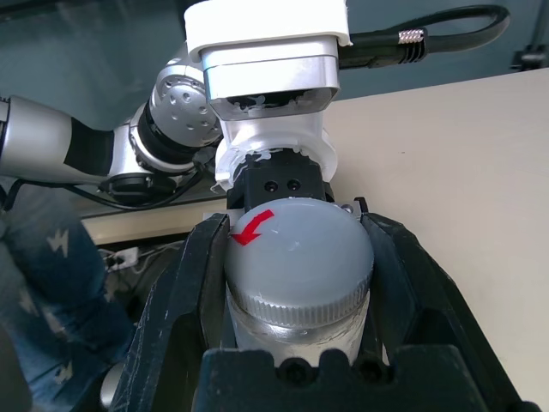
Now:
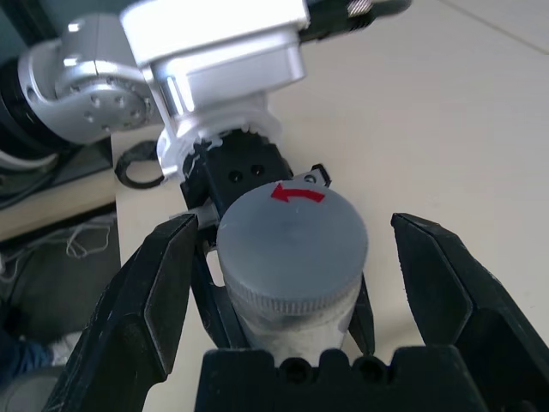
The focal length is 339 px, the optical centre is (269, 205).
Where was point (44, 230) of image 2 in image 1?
[172, 237]
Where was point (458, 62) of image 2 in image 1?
out of view
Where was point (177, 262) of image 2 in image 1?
on the gripper
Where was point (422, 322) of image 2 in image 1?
on the gripper
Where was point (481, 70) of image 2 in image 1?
out of view
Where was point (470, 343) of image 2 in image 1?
on the gripper
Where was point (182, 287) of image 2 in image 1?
on the gripper
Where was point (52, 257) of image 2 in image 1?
[173, 261]
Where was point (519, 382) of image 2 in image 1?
on the gripper
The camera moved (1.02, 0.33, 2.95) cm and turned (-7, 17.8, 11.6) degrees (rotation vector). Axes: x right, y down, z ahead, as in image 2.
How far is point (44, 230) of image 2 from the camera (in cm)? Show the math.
In image 1: (172, 237)
Lens distortion: small
With the camera's turn undone = (172, 237) rotated by (7, -17.8, -11.6) degrees = (50, 230)
Shift in x = 50 - 44 = 6 px, too small to triangulate
Depth by eye: about 119.1 cm
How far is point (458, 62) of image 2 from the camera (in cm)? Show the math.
In image 1: out of view, so can't triangulate
Depth by eye: about 44.2 cm
